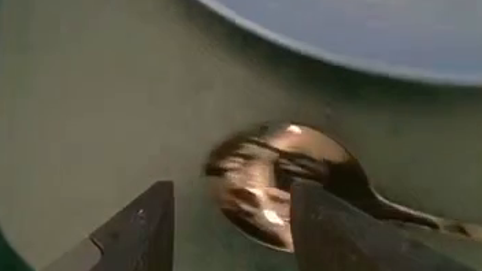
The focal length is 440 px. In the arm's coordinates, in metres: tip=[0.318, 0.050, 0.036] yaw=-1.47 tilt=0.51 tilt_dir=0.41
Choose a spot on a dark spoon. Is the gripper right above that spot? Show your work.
Dark spoon: at (267, 174)
Where the gripper would land: (247, 202)
Gap right in the picture ~ 0.008 m
Gap up in the picture ~ 0.009 m
Picture right, in the arm's axes = (cos(yaw), sin(yaw)) = (cos(-1.47), sin(-1.47)) = (0.101, -0.995)
Picture up, in the arm's axes = (-sin(yaw), cos(yaw)) = (0.995, 0.101)
Move = gap right * picture right + gap up * picture up = 0.008 * (0.101, -0.995) + 0.009 * (0.995, 0.101) = (0.010, -0.007) m
Goal = tip + move = (0.318, 0.050) + (0.010, -0.007) = (0.328, 0.043) m
Distance to move = sqrt(0.010**2 + (-0.007)**2) = 0.012 m
Lined up (within 0.02 m)? 0.012 < 0.02, so yes
